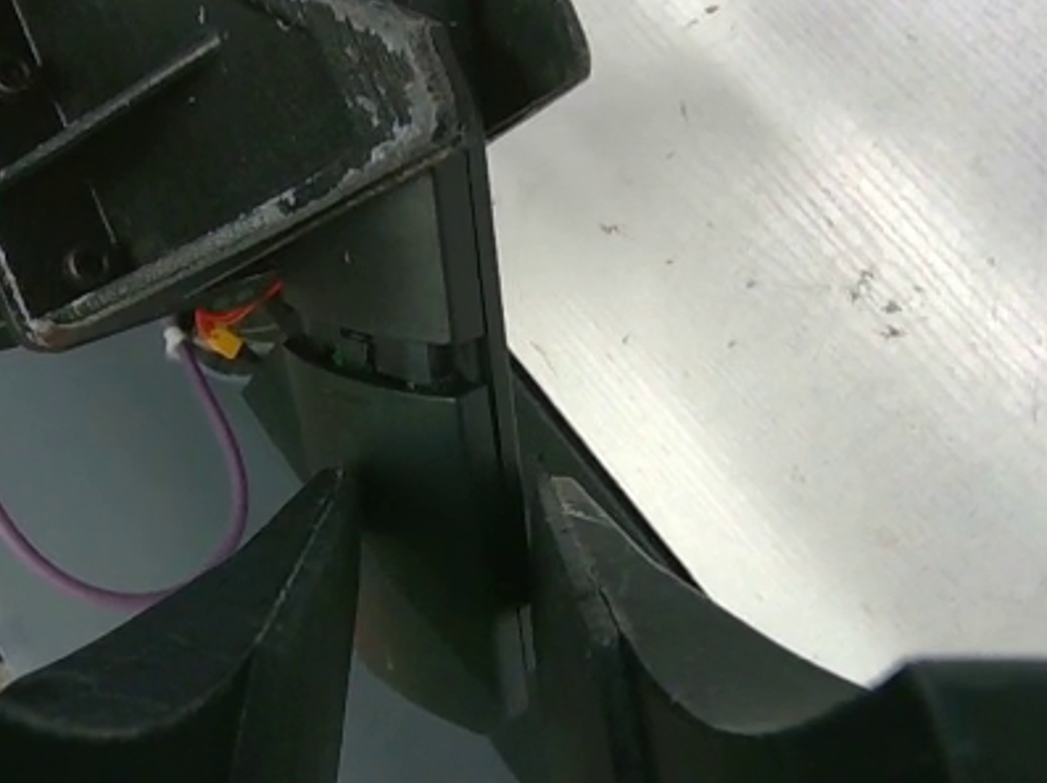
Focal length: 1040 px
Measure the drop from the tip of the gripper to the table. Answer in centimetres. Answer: Roughly 21.0 cm.
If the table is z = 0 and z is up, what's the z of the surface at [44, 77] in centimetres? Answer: Roughly 22.9 cm.
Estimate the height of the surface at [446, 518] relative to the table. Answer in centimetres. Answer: Roughly 21.8 cm.
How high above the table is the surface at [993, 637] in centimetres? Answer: Roughly 0.0 cm.
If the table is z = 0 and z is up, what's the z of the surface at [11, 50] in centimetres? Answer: Roughly 23.3 cm.
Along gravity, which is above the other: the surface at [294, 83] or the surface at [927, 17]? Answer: The surface at [294, 83].
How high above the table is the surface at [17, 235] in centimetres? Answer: Roughly 24.0 cm.
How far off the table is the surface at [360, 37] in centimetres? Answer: Roughly 23.6 cm.
